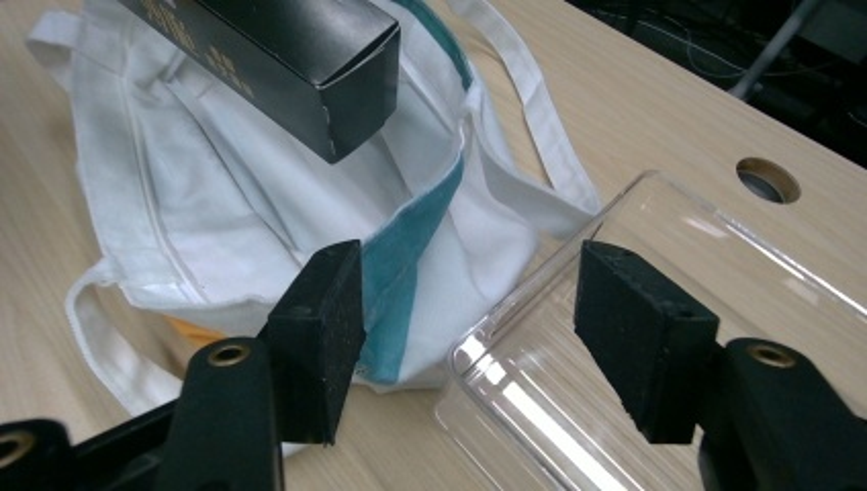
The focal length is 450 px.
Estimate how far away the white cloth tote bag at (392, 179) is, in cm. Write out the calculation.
Real size ≈ 29.3 cm
Opposite edges: (90, 209), (577, 162)
Size in pixels = √((577 - 90)² + (209 - 162)²) = 489 px
Distance = focal length · real size / size in pixels = 450 · 29.3 / 489 = 27.0 cm
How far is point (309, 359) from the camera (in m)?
0.070
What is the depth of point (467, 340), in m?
0.172
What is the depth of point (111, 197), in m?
0.240
